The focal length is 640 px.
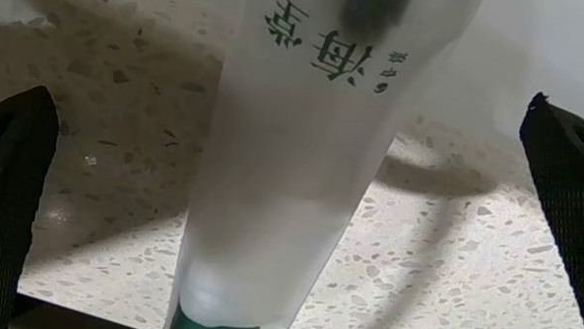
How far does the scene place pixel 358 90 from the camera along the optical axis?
0.351ft

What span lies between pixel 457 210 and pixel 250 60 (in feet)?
0.24

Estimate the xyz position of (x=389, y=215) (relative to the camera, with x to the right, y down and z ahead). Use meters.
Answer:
(0.024, 0.013, 0.164)

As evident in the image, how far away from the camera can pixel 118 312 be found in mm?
215

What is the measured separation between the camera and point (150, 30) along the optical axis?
0.400 ft

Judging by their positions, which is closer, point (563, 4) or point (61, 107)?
point (61, 107)

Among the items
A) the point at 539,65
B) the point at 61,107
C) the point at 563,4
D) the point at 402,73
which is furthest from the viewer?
the point at 563,4

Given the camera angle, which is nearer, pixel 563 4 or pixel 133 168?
pixel 133 168

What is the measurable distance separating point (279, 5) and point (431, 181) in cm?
6.7

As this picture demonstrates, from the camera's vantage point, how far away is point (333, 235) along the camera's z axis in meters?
0.15

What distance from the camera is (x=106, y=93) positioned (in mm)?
134

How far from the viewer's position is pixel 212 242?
0.514 ft

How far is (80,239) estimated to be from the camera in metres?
0.18

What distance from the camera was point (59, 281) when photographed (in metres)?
0.20

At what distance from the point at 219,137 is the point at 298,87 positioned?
31mm

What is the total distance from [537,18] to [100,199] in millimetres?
155

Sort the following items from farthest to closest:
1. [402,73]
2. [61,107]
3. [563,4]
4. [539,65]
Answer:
[563,4]
[539,65]
[61,107]
[402,73]

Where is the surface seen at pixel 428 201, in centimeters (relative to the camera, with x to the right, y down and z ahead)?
(3.3, 0.9, 15.9)

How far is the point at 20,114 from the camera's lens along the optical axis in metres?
0.10

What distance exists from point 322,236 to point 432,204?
0.105 ft

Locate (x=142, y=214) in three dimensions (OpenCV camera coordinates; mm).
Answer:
(-40, 13, 168)

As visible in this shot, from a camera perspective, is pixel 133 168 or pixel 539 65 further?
pixel 539 65

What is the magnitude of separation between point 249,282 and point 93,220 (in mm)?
46
